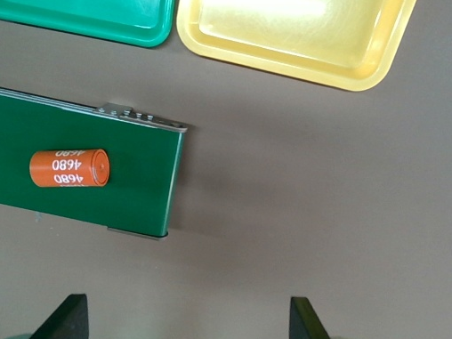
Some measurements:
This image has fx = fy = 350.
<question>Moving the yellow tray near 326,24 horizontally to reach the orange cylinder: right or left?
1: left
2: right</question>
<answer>1</answer>
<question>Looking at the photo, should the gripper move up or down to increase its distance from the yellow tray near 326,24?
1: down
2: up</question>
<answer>1</answer>
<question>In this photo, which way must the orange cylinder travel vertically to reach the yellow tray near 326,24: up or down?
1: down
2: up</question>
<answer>2</answer>
